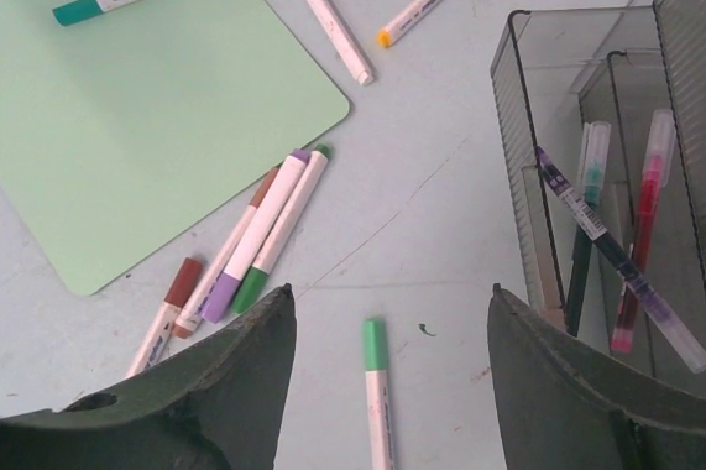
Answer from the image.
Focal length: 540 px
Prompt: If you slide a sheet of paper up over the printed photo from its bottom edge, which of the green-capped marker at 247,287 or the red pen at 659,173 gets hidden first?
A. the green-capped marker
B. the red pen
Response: A

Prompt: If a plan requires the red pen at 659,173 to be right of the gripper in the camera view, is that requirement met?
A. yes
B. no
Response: A

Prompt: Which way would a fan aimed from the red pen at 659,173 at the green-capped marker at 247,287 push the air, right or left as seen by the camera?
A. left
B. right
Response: A

